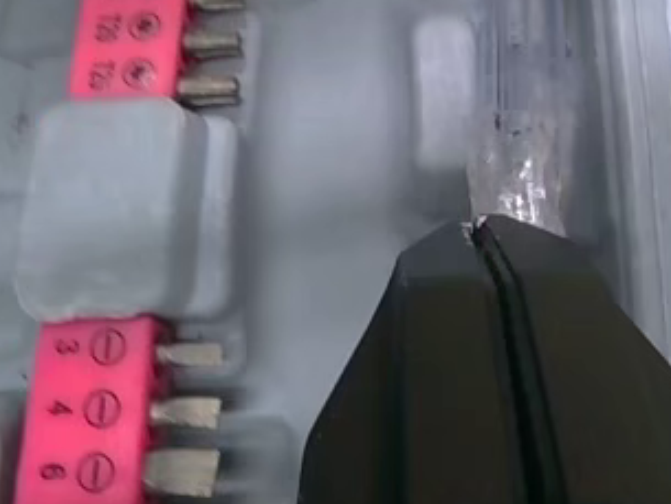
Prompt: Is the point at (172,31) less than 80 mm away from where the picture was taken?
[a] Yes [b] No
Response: b

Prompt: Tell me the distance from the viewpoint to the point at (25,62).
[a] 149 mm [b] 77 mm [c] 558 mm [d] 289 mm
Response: a

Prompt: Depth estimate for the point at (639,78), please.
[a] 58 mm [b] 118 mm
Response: b

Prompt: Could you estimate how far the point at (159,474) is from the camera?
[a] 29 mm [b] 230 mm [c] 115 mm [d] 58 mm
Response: c

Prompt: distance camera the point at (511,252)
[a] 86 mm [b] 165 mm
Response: a

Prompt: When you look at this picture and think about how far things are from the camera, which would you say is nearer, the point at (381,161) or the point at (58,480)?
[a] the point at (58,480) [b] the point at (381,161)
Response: a

